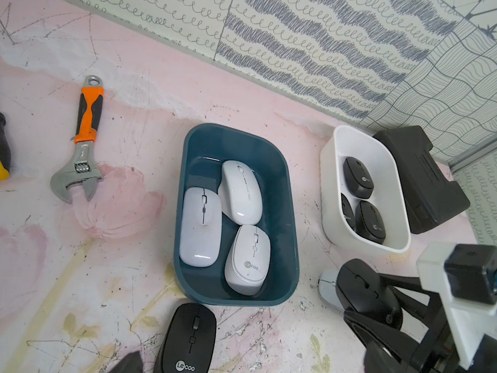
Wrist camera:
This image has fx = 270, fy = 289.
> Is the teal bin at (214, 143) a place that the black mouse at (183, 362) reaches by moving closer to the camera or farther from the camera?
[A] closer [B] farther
B
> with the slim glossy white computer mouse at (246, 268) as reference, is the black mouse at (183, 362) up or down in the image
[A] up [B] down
B
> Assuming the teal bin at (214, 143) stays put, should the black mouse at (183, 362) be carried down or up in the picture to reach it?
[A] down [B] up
B
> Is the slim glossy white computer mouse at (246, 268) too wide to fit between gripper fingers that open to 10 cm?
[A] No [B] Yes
A
